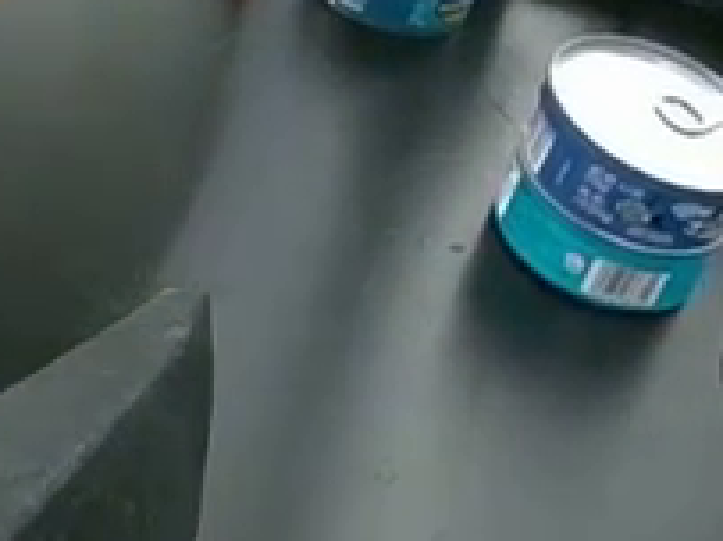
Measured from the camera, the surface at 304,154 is 44.5 cm away.
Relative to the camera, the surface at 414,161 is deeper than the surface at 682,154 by 6.1 cm.
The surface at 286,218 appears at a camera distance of 41.5 cm.
